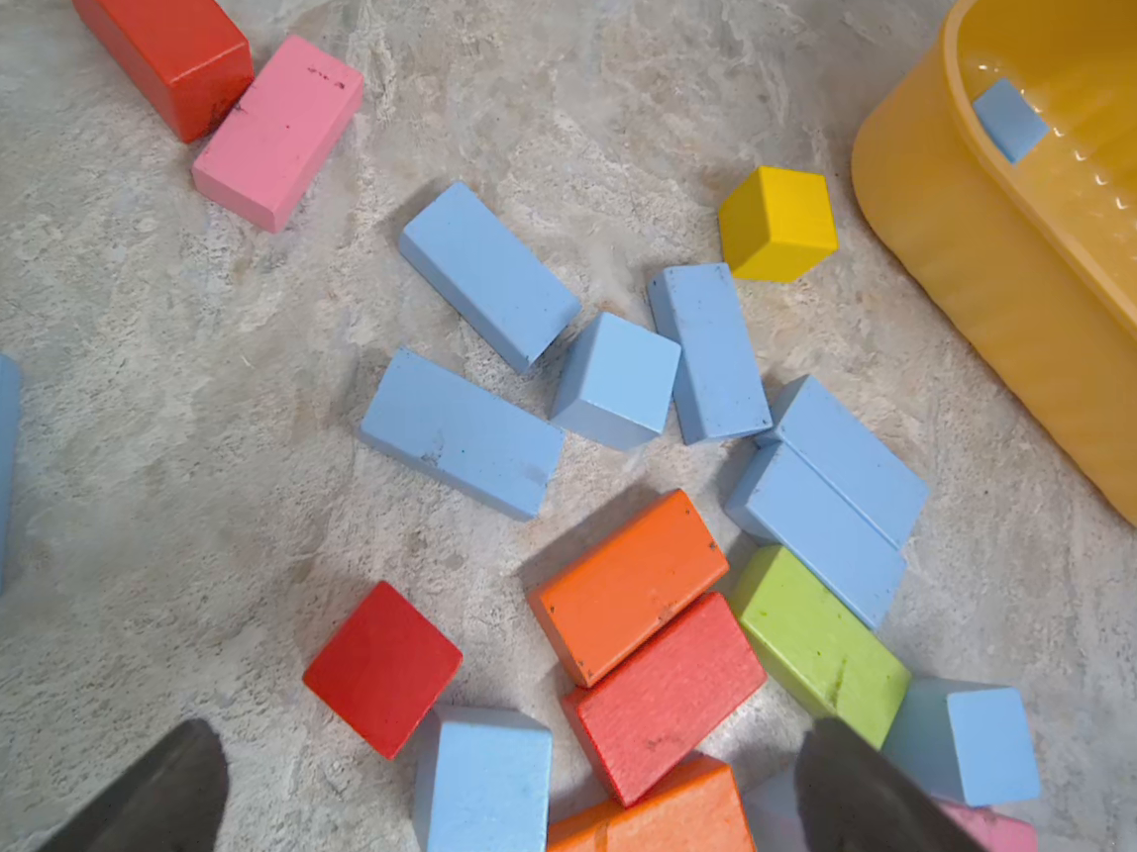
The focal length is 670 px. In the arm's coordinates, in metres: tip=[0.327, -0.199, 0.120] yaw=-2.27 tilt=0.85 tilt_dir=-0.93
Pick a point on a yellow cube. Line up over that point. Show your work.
Yellow cube: at (776, 214)
Where the gripper would land: (438, 688)
Error right in the image ≈ 0.114 m
Error up in the image ≈ 0.141 m
Image right, in the arm's axes = (cos(yaw), sin(yaw)) = (cos(-2.27), sin(-2.27)) = (-0.644, -0.765)
Image up, in the arm's axes = (-sin(yaw), cos(yaw)) = (0.765, -0.644)
Move = error right × image right + error up × image up = 0.114 × (-0.644, -0.765) + 0.141 × (0.765, -0.644) = (0.034, -0.178) m
Goal = tip + move = (0.327, -0.199) + (0.034, -0.178) = (0.361, -0.377) m
Distance to move = √(0.034² + (-0.178)²) = 0.181 m
Lined up to begin with (within 0.02 m)? 0.181 ≥ 0.02, so no
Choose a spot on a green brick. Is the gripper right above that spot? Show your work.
Green brick: at (816, 646)
Where the gripper would land: (438, 688)
Error right in the image ≈ 0.121 m
Error up in the image ≈ 0.007 m
Image right, in the arm's axes = (cos(yaw), sin(yaw)) = (cos(-2.27), sin(-2.27)) = (-0.644, -0.765)
Image up, in the arm's axes = (-sin(yaw), cos(yaw)) = (0.765, -0.644)
Move = error right × image right + error up × image up = 0.121 × (-0.644, -0.765) + 0.007 × (0.765, -0.644) = (-0.073, -0.097) m
Goal = tip + move = (0.327, -0.199) + (-0.073, -0.097) = (0.254, -0.296) m
Distance to move = √((-0.073)² + (-0.097)²) = 0.121 m
Lined up (within 0.02 m)? 0.121 ≥ 0.02, so no
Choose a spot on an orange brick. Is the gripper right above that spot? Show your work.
Orange brick: at (605, 605)
Where the gripper would land: (438, 688)
Error right in the image ≈ 0.051 m
Error up in the image ≈ 0.019 m
Image right, in the arm's axes = (cos(yaw), sin(yaw)) = (cos(-2.27), sin(-2.27)) = (-0.644, -0.765)
Image up, in the arm's axes = (-sin(yaw), cos(yaw)) = (0.765, -0.644)
Move = error right × image right + error up × image up = 0.051 × (-0.644, -0.765) + 0.019 × (0.765, -0.644) = (-0.018, -0.051) m
Goal = tip + move = (0.327, -0.199) + (-0.018, -0.051) = (0.309, -0.250) m
Distance to move = √((-0.018)² + (-0.051)²) = 0.054 m
Lined up (within 0.02 m)? 0.054 ≥ 0.02, so no
